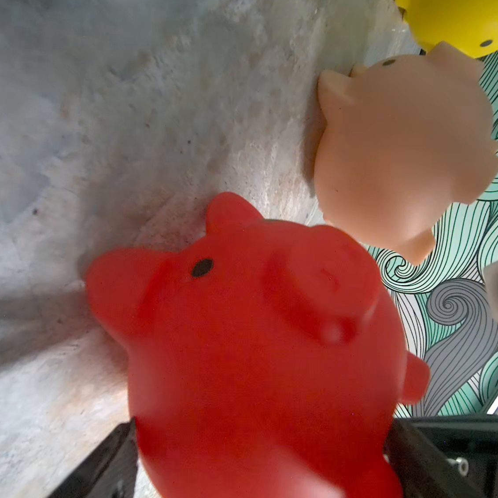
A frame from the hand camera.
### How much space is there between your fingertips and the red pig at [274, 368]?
My estimate: 3 cm.

